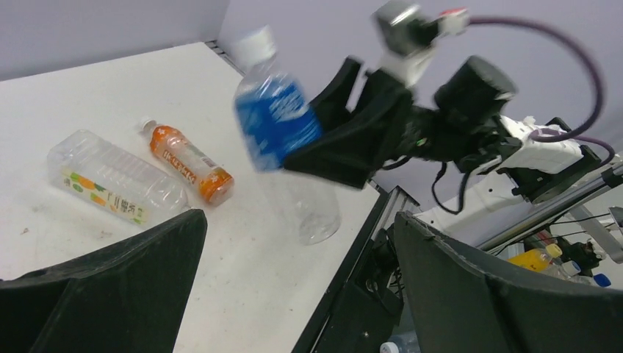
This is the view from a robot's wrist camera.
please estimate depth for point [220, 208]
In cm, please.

Looks like 63.1 cm.

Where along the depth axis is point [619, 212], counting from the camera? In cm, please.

Around 58.5 cm.

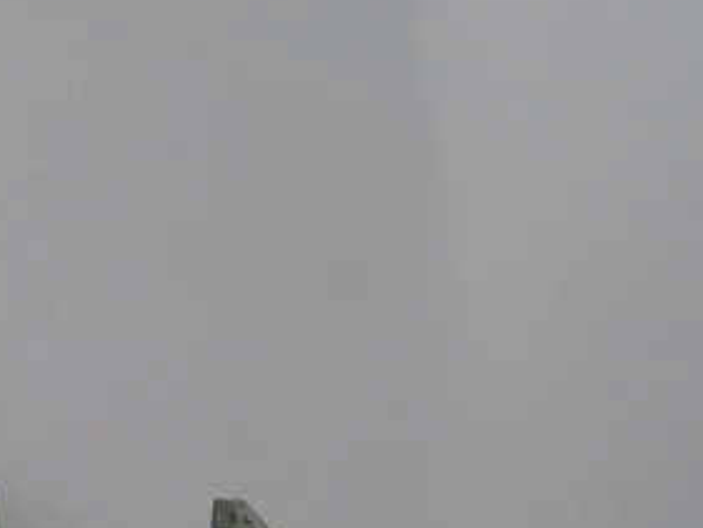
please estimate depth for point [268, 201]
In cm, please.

Looks like 90.4 cm.

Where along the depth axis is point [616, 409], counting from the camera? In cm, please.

Around 87.3 cm.

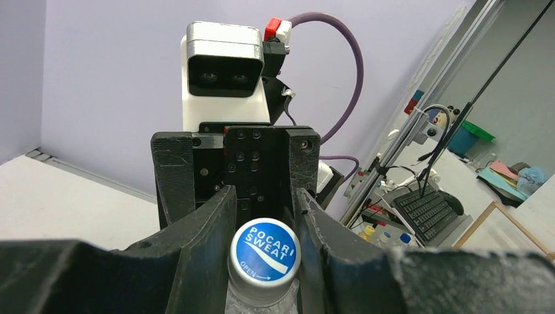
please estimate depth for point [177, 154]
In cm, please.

Looks like 16.0 cm.

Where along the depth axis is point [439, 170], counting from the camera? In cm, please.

Around 302.2 cm.

